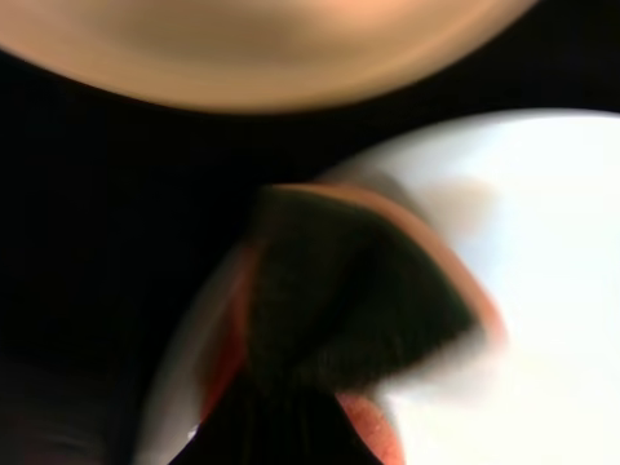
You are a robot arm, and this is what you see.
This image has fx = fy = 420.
> How far does the camera sit from the pale plate located at (583, 260)?
[A] 27.0 centimeters [B] 7.4 centimeters [C] 17.6 centimeters [D] 11.4 centimeters
D
> Range to the spot at pixel (495, 107)?
[A] 42.7 centimeters [B] 22.2 centimeters [C] 6.0 centimeters [D] 11.5 centimeters
D
> For the spot at pixel (482, 416) and the spot at pixel (48, 23), which is farther from the camera?
[A] the spot at pixel (48, 23) [B] the spot at pixel (482, 416)
B
> In the actual world, the spot at pixel (482, 416) is how far from the spot at pixel (495, 107)?
[A] 8.2 centimeters [B] 11.7 centimeters [C] 5.8 centimeters
A
> Of the spot at pixel (323, 364) and the spot at pixel (472, 323), which sits deeper in the scene?
[A] the spot at pixel (472, 323) [B] the spot at pixel (323, 364)
A
> how far away is the yellow plate located at (222, 53) from the camera in this shot
[A] 10.2 centimeters [B] 24.7 centimeters [C] 6.5 centimeters [D] 15.8 centimeters
A
> I want to know how far the spot at pixel (215, 119) is from the camera.
[A] 10.5 centimeters [B] 5.9 centimeters
A
